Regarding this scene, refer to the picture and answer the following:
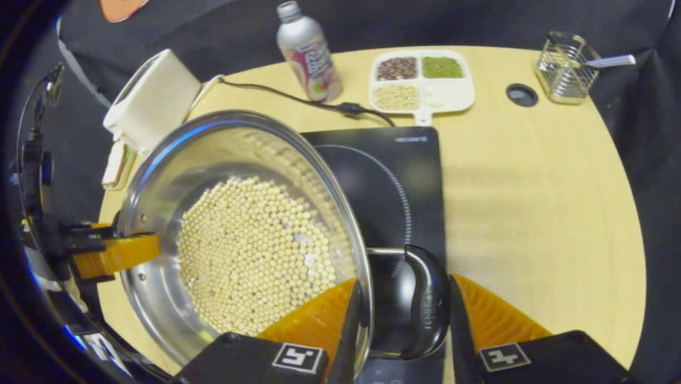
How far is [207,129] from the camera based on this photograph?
0.693 ft

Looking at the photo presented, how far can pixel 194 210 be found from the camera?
268 mm

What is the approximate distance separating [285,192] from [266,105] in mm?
301

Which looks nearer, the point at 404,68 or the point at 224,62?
the point at 404,68

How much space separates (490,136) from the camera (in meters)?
0.303

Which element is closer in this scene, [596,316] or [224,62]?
[596,316]

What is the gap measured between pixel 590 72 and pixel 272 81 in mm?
572

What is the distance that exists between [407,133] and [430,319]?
0.229 m

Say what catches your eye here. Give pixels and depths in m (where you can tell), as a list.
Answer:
- wire basket (565,69)
- induction cooktop (398,180): 0.267 m
- drink bottle (308,53): 0.317 m

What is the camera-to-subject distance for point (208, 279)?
248mm

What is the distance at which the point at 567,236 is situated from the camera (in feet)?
0.732

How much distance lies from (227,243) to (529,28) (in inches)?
27.92

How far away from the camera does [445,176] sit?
30.2 centimetres

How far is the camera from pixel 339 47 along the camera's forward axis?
543mm

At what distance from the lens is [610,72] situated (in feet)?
1.188

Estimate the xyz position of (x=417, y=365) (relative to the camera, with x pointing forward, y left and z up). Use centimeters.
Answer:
(18.6, -5.7, -18.0)

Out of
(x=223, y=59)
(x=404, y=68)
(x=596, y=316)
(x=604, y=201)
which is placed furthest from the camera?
(x=223, y=59)

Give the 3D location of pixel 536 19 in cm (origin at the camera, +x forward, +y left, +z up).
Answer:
(33.7, -39.8, 43.1)
